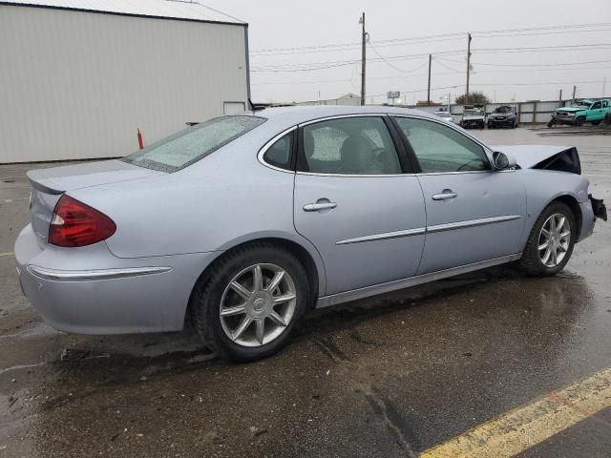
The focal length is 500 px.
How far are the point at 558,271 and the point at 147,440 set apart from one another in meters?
3.83

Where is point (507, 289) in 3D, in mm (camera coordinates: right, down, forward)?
(1714, 515, 4219)

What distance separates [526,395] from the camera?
8.59ft

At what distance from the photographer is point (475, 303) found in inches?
154

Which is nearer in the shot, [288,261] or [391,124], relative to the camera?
[288,261]

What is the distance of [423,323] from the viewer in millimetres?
3553

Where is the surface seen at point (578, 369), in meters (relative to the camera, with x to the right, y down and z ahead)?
(1.58, 0.82, 2.88)

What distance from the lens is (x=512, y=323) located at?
139 inches

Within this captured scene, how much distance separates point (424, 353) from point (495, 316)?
2.89 feet

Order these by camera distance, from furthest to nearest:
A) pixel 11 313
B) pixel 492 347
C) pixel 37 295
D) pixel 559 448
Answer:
pixel 11 313, pixel 492 347, pixel 37 295, pixel 559 448

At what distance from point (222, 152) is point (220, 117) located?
0.93 metres

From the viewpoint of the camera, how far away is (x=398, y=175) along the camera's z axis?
11.3 ft

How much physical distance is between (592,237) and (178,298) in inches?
204

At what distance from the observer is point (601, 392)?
2629 millimetres

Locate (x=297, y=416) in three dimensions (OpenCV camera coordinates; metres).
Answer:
(-0.04, 0.93, 2.46)

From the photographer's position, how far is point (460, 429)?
234 centimetres

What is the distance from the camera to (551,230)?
4371 millimetres

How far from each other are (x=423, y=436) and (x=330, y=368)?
2.47 ft

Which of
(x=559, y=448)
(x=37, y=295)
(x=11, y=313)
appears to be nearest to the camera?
(x=559, y=448)

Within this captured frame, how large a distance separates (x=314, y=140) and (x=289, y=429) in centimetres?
175

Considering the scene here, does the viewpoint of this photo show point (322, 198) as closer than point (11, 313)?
Yes

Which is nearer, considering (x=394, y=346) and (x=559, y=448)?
(x=559, y=448)

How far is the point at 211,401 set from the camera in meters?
2.60
